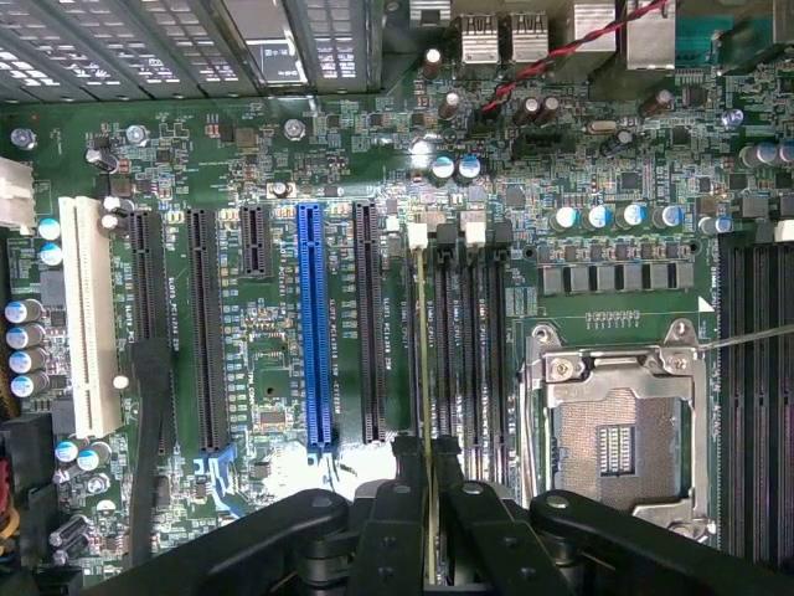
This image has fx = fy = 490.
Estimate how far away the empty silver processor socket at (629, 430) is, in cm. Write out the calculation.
Actual size ≈ 7.8 cm
Edges: (521, 433), (709, 428)
Apparent size = √((709 − 521)² + (433 − 428)²) = 188 px
Depth = focal length × actual size ÷ apparent size = 490 × 7.8 ÷ 188 = 20.3 cm
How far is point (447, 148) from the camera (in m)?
0.188
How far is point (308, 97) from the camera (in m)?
0.185
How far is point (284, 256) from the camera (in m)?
0.187
